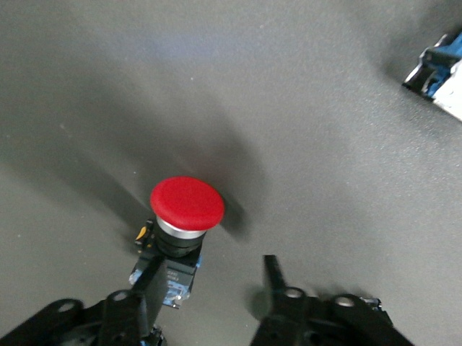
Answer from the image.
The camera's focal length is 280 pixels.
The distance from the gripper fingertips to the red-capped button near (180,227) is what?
About 1.9 in.
